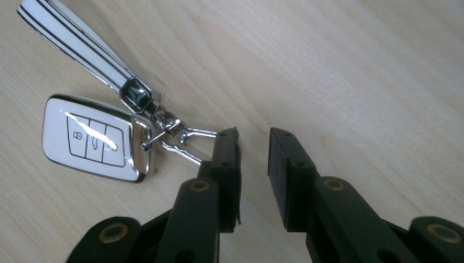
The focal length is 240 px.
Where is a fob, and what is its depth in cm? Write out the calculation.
Location: (94, 136)
Opposite edges: (44, 125), (154, 152)
Size in pixels = √((154 − 44)² + (152 − 125)²) = 113 px
Real size ≈ 6.1 cm
Distance from the camera = focal length × real size ÷ size in pixels = 240 × 6.1 ÷ 113 = 13.0 cm
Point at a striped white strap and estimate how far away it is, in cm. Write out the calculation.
Location: (47, 14)
Opposite edges: (67, 53), (88, 27)
Size in pixels = √((88 − 67)² + (53 − 27)²) = 33 px
Real size ≈ 1.9 cm
Distance from the camera = focal length × real size ÷ size in pixels = 240 × 1.9 ÷ 33 = 13.8 cm
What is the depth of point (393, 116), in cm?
11.9
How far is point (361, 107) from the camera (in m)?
0.121
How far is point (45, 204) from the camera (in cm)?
15.6
